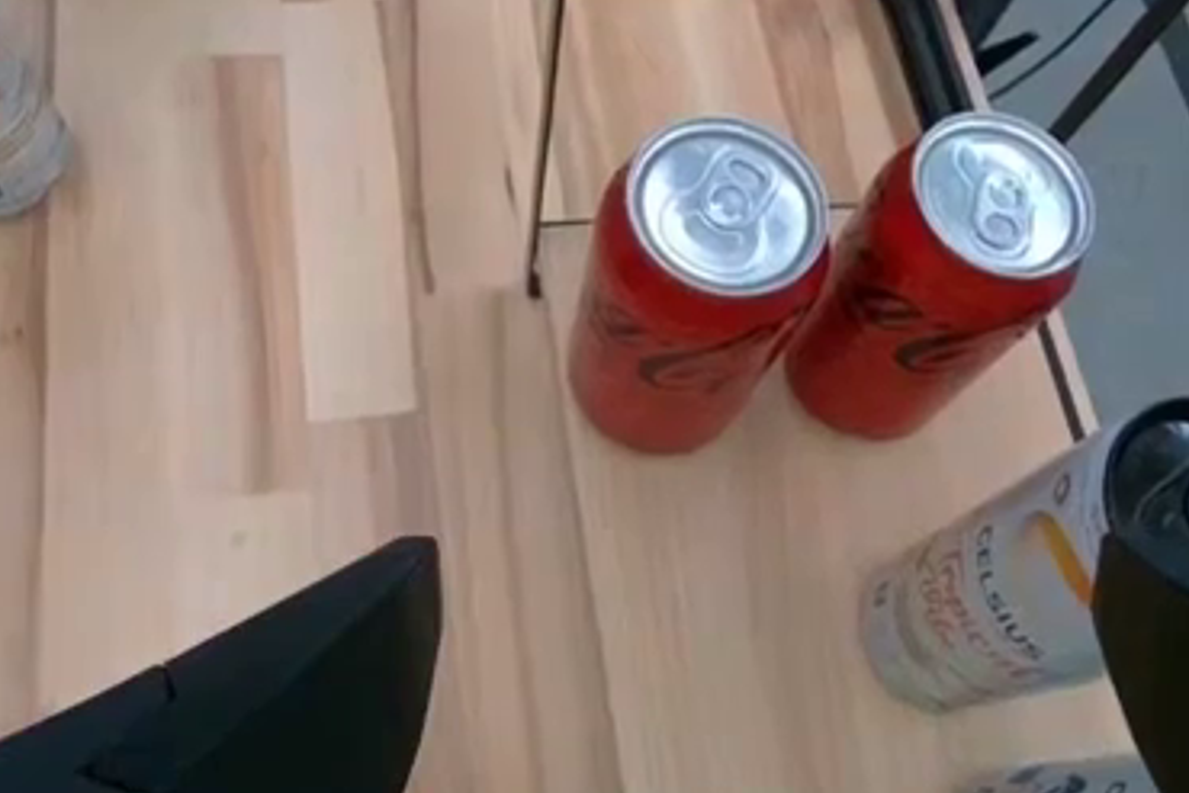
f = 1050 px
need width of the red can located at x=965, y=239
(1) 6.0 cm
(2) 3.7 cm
1
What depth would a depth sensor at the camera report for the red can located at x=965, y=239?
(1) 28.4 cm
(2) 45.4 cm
1
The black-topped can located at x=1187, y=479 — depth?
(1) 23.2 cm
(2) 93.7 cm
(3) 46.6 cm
1
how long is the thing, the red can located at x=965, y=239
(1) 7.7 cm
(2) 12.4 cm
2
